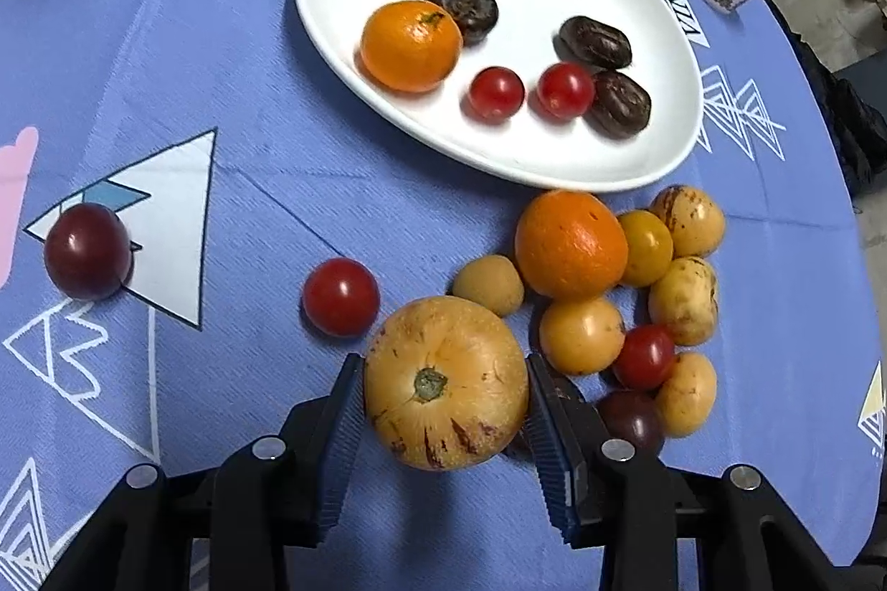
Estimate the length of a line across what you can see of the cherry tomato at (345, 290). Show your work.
Physical size: about 3.0 cm
Opposite edges: (320, 331), (362, 265)
Size in pixels = sqrt((362 - 320)^2 + (331 - 265)^2) = 78 px
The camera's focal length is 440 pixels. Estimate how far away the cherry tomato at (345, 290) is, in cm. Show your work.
Distance = focal length * physical size / size in pixels = 440 * 3.0 / 78 = 16.9 cm
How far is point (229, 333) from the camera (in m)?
0.165
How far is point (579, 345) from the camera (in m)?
0.179
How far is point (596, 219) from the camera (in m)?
0.167
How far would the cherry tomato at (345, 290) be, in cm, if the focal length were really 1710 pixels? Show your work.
Distance = focal length * physical size / size in pixels = 1710 * 3.0 / 78 = 65.8 cm
